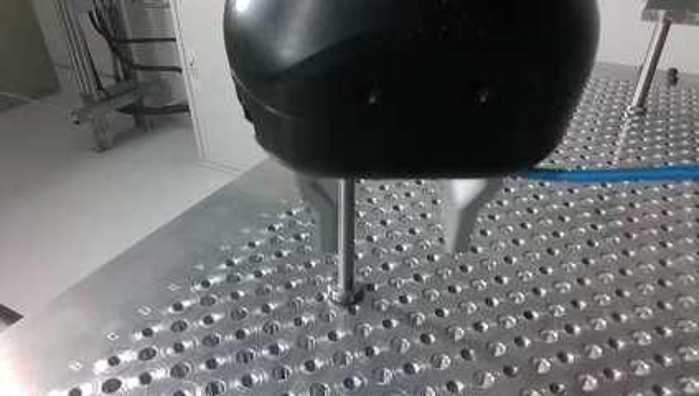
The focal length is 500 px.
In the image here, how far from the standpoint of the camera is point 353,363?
0.23m

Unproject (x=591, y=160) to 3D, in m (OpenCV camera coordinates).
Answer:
(0.191, -0.039, 0.404)

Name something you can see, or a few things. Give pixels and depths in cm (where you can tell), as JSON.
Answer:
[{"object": "blue cable", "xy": [612, 174]}, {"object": "post", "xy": [347, 240], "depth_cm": 24.7}]

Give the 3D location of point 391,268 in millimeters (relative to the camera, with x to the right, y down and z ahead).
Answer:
(22, 34, 292)

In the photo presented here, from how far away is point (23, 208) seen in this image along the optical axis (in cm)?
159.9

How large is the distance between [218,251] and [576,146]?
30.7cm

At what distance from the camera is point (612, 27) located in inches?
39.10

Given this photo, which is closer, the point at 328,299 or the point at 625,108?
the point at 328,299

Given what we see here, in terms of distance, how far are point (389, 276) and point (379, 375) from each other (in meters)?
0.07

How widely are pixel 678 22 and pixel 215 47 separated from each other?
4.416 ft

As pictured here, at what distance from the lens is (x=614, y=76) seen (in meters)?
0.58

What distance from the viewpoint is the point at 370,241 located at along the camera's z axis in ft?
1.02

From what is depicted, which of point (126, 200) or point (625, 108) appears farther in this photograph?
point (126, 200)

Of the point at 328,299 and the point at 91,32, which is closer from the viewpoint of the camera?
the point at 328,299

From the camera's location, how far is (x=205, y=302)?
0.27 m

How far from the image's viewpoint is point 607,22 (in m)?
0.99

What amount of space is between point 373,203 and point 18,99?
2.52 m

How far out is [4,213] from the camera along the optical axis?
1.57 metres
